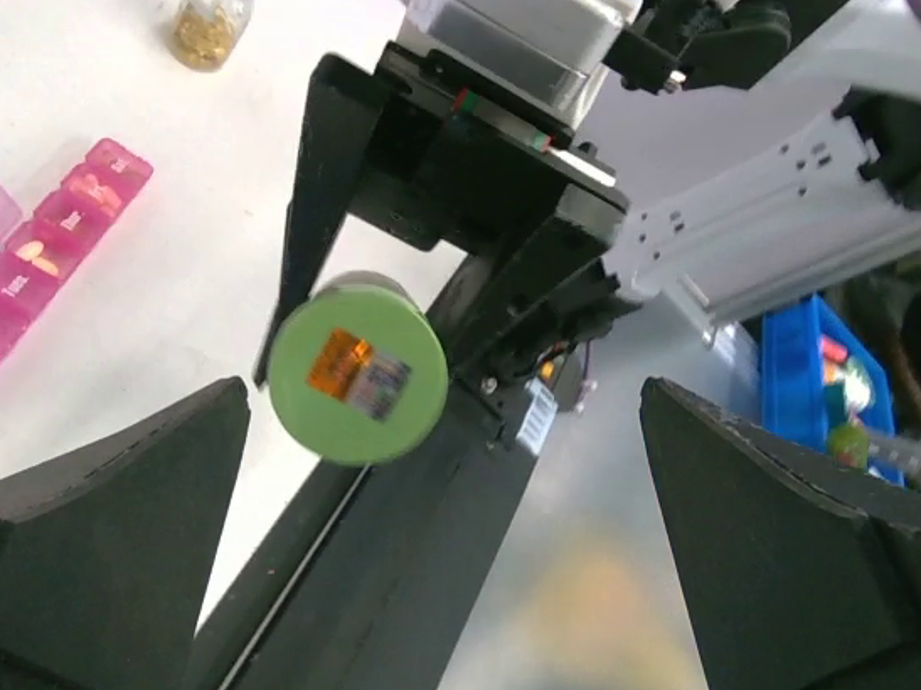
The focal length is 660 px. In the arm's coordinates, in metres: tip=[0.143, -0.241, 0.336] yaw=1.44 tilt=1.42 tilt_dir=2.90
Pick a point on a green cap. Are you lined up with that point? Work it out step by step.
Green cap: pixel (359, 371)
Going straight down, the gripper lands at: (344, 440)
Error right in the picture ≈ -0.002 m
Error up in the picture ≈ 0.017 m
Picture right, in the arm's axes = (cos(yaw), sin(yaw)) = (cos(1.44), sin(1.44)) = (0.130, 0.991)
Picture up, in the arm's axes = (-sin(yaw), cos(yaw)) = (-0.991, 0.130)
Move = error right × picture right + error up × picture up = -0.002 × (0.130, 0.991) + 0.017 × (-0.991, 0.130) = (-0.017, 0.000) m
Goal = tip + move = (0.143, -0.241) + (-0.017, 0.000) = (0.126, -0.241) m
Length of the move = √((-0.017)² + 0.000²) = 0.017 m
Lined up (within 0.02 m)? 0.017 < 0.02, so yes
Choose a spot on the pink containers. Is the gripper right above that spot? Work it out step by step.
Pink containers: pixel (26, 276)
Going straight down, the gripper lands at: (344, 440)
Error right in the picture ≈ -0.087 m
Error up in the picture ≈ 0.148 m
Picture right, in the arm's axes = (cos(yaw), sin(yaw)) = (cos(1.44), sin(1.44)) = (0.130, 0.991)
Picture up, in the arm's axes = (-sin(yaw), cos(yaw)) = (-0.991, 0.130)
Move = error right × picture right + error up × picture up = -0.087 × (0.130, 0.991) + 0.148 × (-0.991, 0.130) = (-0.158, -0.067) m
Goal = tip + move = (0.143, -0.241) + (-0.158, -0.067) = (-0.015, -0.308) m
Length of the move = √((-0.158)² + (-0.067)²) = 0.172 m
Lined up (within 0.02 m)? 0.172 ≥ 0.02, so no
